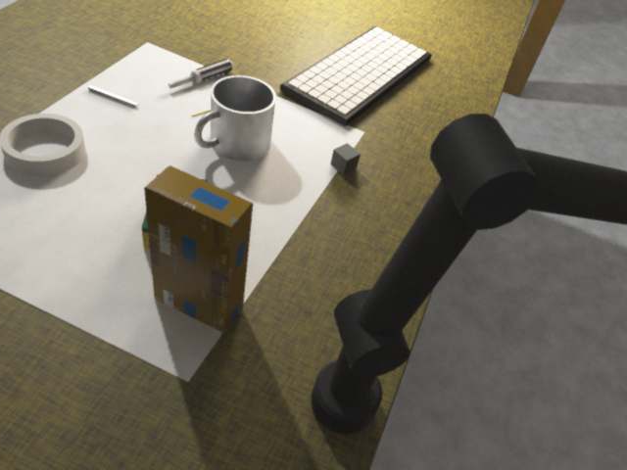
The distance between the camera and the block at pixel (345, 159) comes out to 82 cm.
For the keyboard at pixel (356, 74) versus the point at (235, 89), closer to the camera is the point at (235, 89).
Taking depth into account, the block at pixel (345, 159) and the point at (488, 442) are 89 cm apart.
